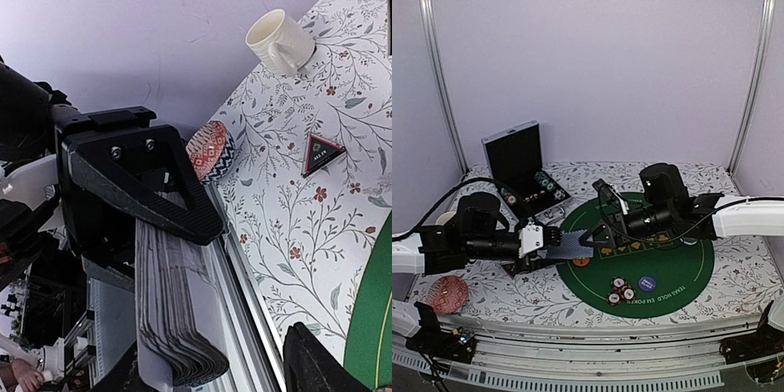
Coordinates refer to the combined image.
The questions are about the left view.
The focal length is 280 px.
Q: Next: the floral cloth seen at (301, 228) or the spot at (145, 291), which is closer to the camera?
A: the spot at (145, 291)
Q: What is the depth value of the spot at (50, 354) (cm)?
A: 78.6 cm
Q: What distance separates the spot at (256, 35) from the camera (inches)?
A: 17.1 in
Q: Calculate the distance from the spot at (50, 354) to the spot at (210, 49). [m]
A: 1.062 m
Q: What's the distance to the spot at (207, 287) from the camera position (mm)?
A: 103 mm
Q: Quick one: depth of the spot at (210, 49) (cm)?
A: 56.2 cm
